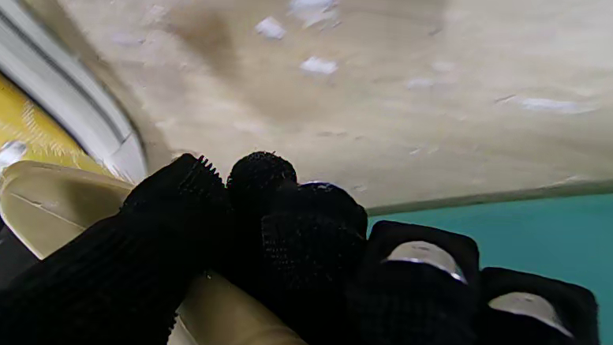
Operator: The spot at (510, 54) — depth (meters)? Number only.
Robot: 0.149
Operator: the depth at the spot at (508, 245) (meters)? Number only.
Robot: 0.199
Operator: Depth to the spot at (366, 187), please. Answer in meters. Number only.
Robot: 0.248
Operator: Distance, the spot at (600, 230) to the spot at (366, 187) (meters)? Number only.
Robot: 0.109
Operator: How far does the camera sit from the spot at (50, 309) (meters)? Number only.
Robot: 0.060
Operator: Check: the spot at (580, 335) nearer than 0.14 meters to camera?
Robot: yes
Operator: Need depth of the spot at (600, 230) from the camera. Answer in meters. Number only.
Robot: 0.181
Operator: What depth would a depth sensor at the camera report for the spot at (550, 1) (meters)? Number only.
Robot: 0.129
